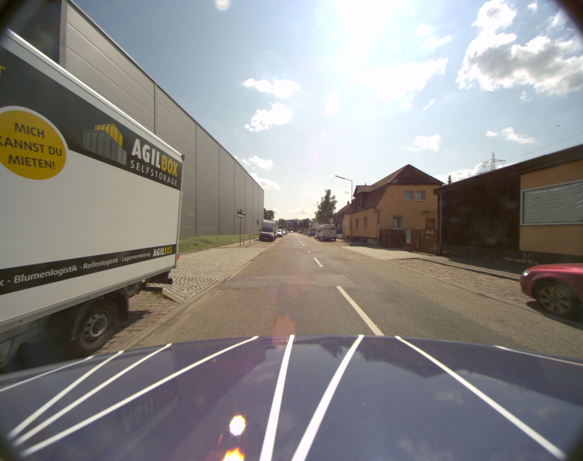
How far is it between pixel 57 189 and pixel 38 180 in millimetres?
186

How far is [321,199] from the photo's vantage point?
68.6 meters

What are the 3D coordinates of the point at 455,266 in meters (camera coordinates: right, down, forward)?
(6.75, 1.41, 8.50)

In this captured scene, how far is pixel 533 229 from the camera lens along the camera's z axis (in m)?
7.54

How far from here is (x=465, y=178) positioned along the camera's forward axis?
10241 millimetres

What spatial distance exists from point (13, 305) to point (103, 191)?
4.54 ft

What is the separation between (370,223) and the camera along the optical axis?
73.9 feet

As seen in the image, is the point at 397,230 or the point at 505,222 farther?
the point at 397,230

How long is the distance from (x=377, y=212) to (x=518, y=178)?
497 inches

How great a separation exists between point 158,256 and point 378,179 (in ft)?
99.1

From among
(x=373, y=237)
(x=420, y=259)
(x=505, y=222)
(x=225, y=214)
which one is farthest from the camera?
(x=225, y=214)

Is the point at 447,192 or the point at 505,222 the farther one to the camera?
the point at 447,192

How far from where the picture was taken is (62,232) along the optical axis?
2104mm

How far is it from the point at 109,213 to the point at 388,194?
21.9 m

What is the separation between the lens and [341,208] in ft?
211

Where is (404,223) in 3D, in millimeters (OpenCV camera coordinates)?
(11361, -891, 20711)

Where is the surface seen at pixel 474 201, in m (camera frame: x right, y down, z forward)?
(8.83, -1.50, 9.93)

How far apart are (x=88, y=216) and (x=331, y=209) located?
5586cm

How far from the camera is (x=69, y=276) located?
2177 millimetres

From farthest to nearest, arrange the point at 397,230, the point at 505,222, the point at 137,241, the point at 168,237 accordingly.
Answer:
the point at 397,230, the point at 505,222, the point at 168,237, the point at 137,241

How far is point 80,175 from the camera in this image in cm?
224

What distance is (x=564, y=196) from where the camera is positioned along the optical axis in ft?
22.0

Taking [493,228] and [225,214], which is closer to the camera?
[493,228]
